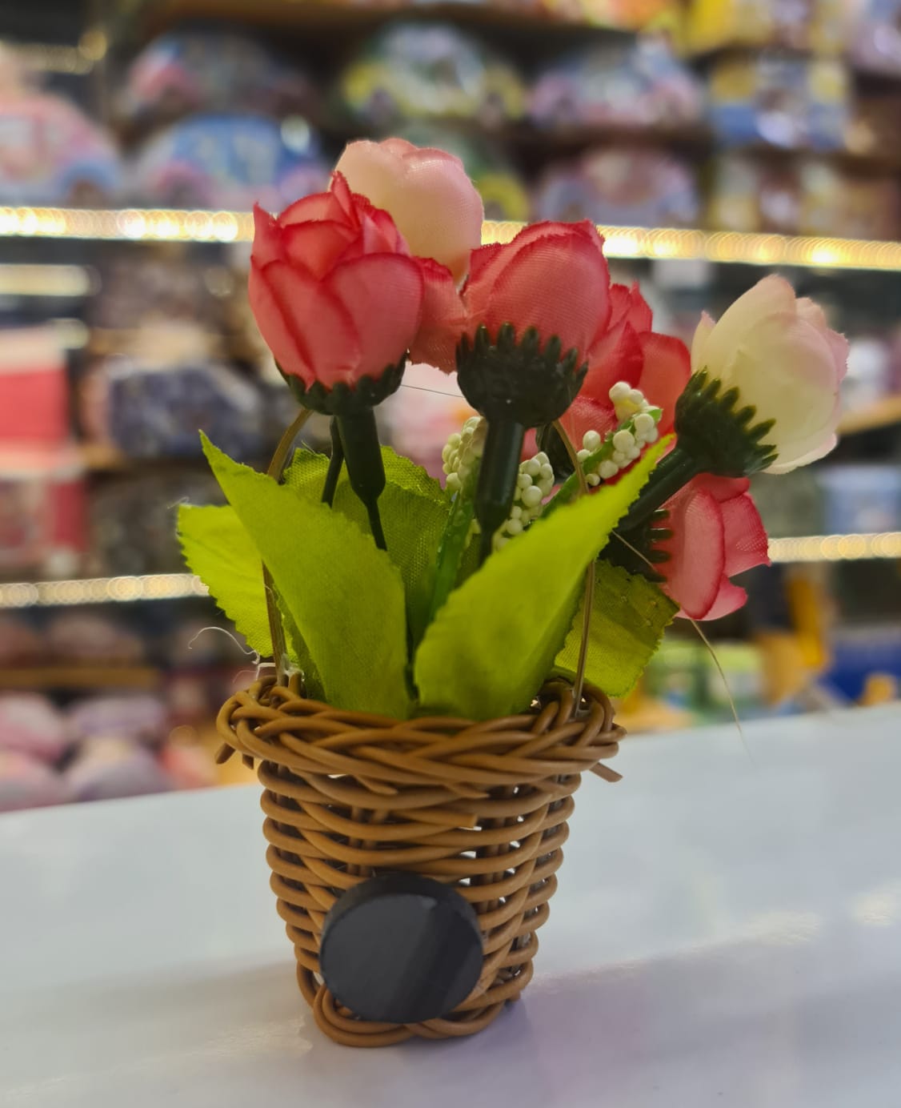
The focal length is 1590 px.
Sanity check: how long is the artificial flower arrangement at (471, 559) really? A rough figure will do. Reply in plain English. I'd say 4 inches.
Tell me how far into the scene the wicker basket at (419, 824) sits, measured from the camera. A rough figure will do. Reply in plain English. About 8 inches from the camera.
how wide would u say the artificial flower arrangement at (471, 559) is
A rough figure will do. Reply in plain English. It measures about 3 inches.
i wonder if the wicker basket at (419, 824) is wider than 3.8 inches No.
